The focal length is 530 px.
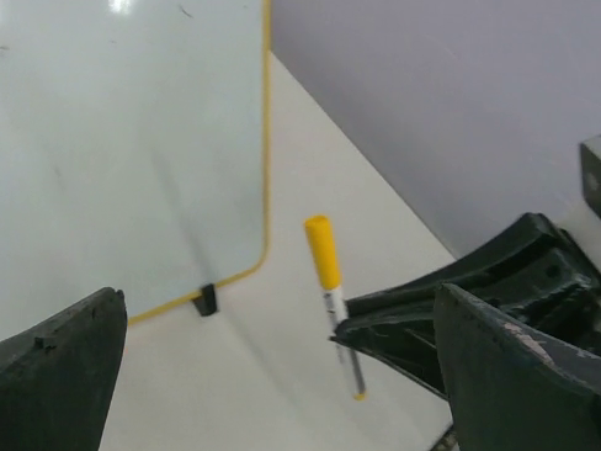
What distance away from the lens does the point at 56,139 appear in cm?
35.6

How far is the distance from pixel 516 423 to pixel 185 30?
0.371 m

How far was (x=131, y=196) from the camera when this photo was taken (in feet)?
1.347

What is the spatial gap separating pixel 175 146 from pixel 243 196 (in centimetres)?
9.1

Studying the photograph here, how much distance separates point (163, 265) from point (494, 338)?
0.382 m

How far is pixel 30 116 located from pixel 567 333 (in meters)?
0.339

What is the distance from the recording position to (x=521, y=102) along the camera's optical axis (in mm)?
683

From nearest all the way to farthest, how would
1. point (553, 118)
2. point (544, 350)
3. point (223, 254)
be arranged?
point (544, 350) < point (223, 254) < point (553, 118)

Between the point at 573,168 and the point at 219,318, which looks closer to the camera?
the point at 219,318

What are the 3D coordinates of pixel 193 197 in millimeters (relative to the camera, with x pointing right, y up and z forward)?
(-91, 23, 452)

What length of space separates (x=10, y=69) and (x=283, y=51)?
25.38 inches

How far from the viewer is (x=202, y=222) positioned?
1.537ft

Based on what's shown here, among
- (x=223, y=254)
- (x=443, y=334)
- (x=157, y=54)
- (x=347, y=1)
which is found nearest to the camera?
(x=443, y=334)

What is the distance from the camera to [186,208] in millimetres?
451

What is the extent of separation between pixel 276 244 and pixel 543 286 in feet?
1.225

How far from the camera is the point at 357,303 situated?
0.288m

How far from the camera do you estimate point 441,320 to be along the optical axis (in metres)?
0.142

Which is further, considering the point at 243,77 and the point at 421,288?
the point at 243,77

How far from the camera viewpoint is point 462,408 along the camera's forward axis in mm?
125

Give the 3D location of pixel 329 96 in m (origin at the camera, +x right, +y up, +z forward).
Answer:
(0.047, 0.212, 0.883)

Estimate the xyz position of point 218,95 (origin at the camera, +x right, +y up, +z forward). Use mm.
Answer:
(-68, 106, 435)

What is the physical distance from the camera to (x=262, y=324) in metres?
0.537

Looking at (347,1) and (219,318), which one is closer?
(219,318)
